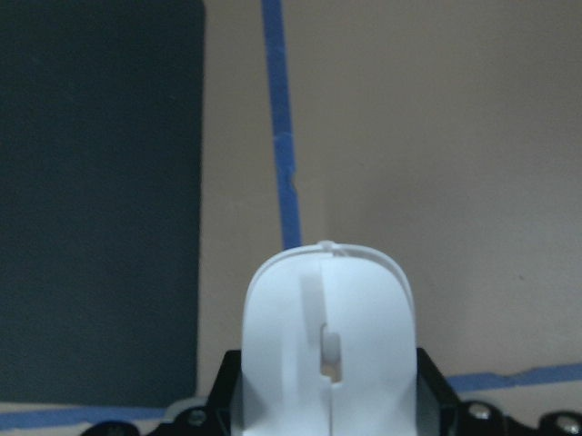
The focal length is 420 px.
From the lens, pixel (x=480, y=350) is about 23 cm away.
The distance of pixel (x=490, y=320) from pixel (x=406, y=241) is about 6 cm.
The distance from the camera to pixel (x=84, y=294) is 21 cm.
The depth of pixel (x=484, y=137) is 22 cm.
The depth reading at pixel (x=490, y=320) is 23 cm.
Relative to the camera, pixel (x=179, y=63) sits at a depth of 21 cm.
